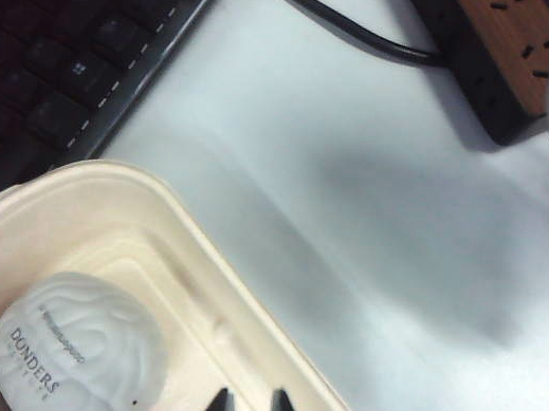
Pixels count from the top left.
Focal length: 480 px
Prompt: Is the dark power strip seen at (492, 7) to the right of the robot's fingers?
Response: yes

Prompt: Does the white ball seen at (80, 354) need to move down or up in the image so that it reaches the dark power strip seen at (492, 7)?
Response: up

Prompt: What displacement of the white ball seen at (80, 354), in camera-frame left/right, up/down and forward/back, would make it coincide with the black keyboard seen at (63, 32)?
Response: 27 mm left, 133 mm up and 44 mm forward

